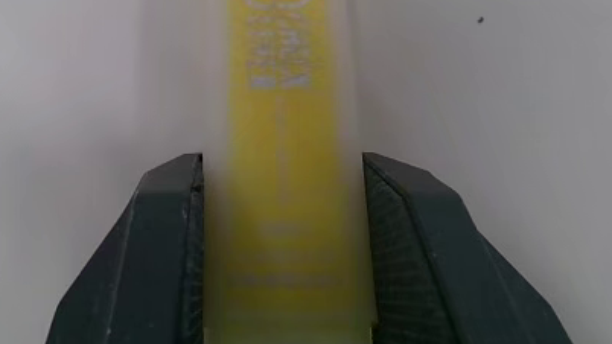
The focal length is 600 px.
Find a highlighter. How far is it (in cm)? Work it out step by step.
Position in the image: (282, 73)
Opposite edges: (208, 81), (355, 80)
Size in the image = sqrt((355 - 208)**2 + (81 - 80)**2) = 147 px
Physical size ~ 2.1 cm
Distance = focal length * physical size / size in the image = 600 * 2.1 / 147 = 8.6 cm
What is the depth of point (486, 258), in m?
0.065
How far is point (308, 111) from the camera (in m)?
0.085
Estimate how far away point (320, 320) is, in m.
0.077
